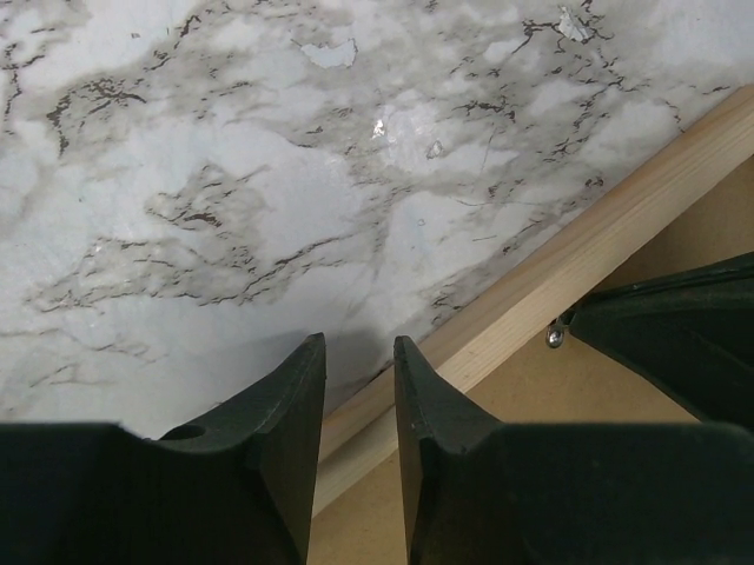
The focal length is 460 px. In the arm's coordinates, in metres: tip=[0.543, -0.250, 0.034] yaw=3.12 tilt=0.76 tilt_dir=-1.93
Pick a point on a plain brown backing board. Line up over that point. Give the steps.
Plain brown backing board: at (571, 383)
Where the gripper would land: (352, 338)
Gap right in the image: about 0.085 m
Gap up in the image: about -0.022 m
Image right, in the arm's axes = (cos(yaw), sin(yaw)) = (cos(3.12), sin(3.12)) = (-1.000, 0.022)
Image up, in the arm's axes = (-sin(yaw), cos(yaw)) = (-0.022, -1.000)
Move = gap right * image right + gap up * image up = 0.085 * (-1.000, 0.022) + (-0.022) * (-0.022, -1.000) = (-0.085, 0.024) m
Goal = tip + move = (0.543, -0.250) + (-0.085, 0.024) = (0.458, -0.226) m
Length of the move = sqrt((-0.085)^2 + 0.024^2) = 0.088 m
Already lined up (within 0.02 m)? 0.088 >= 0.02, so no
